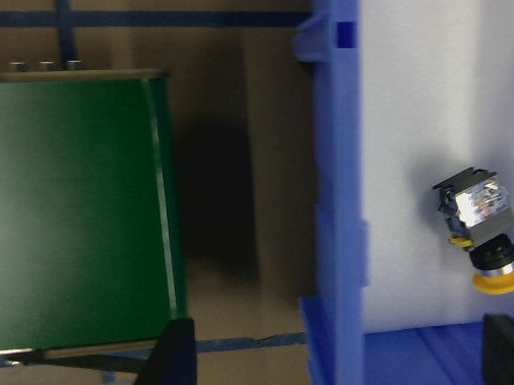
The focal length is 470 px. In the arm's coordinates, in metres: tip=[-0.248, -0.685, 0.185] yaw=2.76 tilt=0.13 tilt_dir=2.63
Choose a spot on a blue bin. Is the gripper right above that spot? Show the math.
Blue bin: pixel (433, 363)
Where the gripper would land: (284, 205)
Gap right in the image ~ 0.092 m
Gap up in the image ~ -0.100 m
Image right, in the arm's axes = (cos(yaw), sin(yaw)) = (cos(2.76), sin(2.76)) = (-0.928, 0.372)
Image up, in the arm's axes = (-sin(yaw), cos(yaw)) = (-0.372, -0.928)
Move = gap right * image right + gap up * image up = 0.092 * (-0.928, 0.372) + (-0.100) * (-0.372, -0.928) = (-0.048, 0.127) m
Goal = tip + move = (-0.248, -0.685) + (-0.048, 0.127) = (-0.296, -0.558) m
Distance to move = sqrt((-0.048)**2 + 0.127**2) = 0.136 m
Lined up (within 0.02 m)? 0.136 >= 0.02, so no
